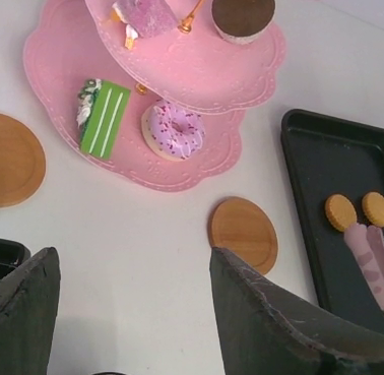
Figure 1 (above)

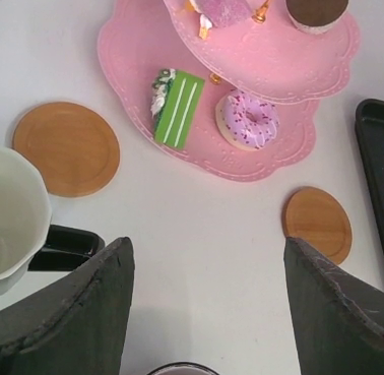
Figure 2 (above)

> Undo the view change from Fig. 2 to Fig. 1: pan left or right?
Left
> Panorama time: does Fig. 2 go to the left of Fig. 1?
Yes
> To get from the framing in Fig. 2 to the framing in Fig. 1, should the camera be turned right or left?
Right
